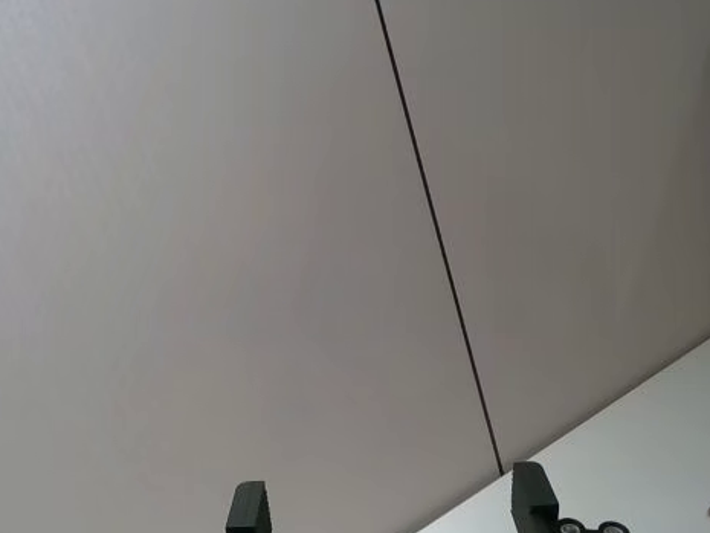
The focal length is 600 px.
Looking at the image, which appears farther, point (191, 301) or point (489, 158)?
point (489, 158)

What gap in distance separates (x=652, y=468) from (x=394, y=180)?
13.88 inches

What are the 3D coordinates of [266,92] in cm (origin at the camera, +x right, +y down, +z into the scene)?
(-6.5, -12.8, 45.1)

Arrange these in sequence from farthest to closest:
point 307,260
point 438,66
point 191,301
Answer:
point 438,66
point 307,260
point 191,301

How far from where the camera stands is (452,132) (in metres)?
0.53

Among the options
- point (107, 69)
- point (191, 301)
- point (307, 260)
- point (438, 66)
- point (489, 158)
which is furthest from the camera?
point (489, 158)

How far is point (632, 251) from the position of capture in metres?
0.64

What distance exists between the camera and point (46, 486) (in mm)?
405

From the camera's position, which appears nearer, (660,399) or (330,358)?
(330,358)

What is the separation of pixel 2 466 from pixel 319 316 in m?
0.24

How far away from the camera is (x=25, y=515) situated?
40.0 centimetres

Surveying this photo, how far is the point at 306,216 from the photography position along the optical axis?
47.3cm

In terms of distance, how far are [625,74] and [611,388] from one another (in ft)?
1.09

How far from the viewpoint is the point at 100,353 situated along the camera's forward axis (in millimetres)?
414

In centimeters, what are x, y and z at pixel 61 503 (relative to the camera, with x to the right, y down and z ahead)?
(-20.2, 16.3, 41.0)

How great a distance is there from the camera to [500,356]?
57.6 centimetres

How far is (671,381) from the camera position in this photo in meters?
0.65

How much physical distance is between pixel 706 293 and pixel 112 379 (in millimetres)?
655

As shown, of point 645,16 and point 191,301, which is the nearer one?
point 191,301

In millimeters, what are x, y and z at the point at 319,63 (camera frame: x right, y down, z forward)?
(-27, -155, 467)

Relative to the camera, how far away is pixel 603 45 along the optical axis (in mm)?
589

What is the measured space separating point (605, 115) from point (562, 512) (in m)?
0.38
